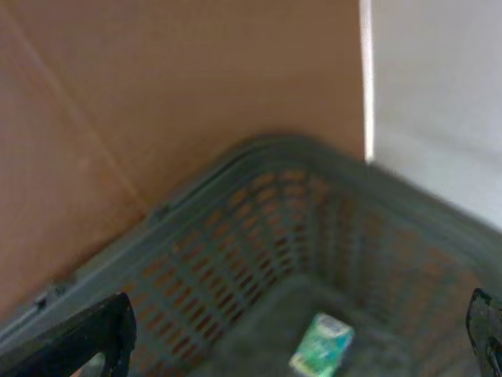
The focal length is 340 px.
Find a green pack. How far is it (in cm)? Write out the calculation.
Location: (328, 335)
Endpoints: (302, 338), (341, 358)
Size in pixels = √((341 - 302)² + (358 - 338)²) = 44 px
True size ≈ 5.9 cm
Depth = focal length × true size / size in pixels = 340 × 5.9 / 44 = 45.6 cm
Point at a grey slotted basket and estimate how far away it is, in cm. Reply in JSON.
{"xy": [294, 213], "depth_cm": 45.4}
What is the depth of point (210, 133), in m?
0.414
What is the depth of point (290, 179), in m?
0.413
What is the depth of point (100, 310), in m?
0.084
